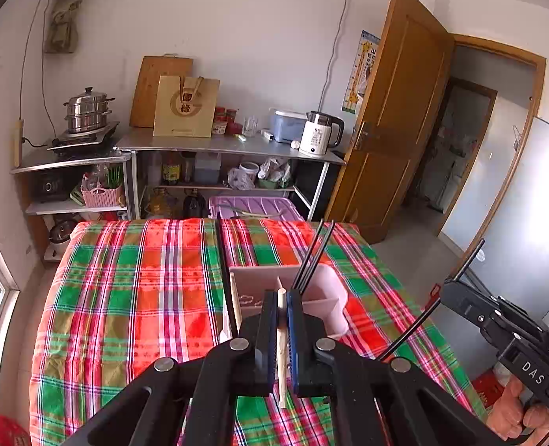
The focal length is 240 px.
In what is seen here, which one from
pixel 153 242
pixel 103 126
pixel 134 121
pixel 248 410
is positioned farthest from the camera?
pixel 134 121

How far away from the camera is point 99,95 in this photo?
0.84m

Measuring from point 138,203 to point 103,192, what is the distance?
205 mm

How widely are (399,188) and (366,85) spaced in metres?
0.89

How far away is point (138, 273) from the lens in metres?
0.40

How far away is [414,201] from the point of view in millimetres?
3164

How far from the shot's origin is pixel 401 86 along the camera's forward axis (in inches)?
45.57

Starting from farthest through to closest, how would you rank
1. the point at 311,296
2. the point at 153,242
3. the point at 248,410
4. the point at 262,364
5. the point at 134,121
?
the point at 134,121 → the point at 153,242 → the point at 311,296 → the point at 248,410 → the point at 262,364

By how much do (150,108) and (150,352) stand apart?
52.56 inches

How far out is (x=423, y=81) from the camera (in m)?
1.20

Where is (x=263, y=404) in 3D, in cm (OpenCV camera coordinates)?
(-1.8, 24.4, 26.1)

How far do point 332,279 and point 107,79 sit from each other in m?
1.57

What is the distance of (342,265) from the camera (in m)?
0.56

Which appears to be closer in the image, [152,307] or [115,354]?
[115,354]

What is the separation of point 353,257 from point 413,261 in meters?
1.76

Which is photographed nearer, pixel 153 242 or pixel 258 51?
pixel 153 242

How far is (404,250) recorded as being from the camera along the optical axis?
2.07 metres

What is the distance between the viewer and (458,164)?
3.00 metres

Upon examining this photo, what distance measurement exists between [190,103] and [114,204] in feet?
2.03

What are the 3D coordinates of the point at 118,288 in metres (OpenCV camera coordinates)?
(-0.282, 0.115, 0.360)

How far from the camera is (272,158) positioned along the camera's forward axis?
142.0cm

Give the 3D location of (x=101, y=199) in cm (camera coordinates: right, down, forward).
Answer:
(-84.0, -12.5, 95.1)

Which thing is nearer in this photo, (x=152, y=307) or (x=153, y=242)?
(x=152, y=307)
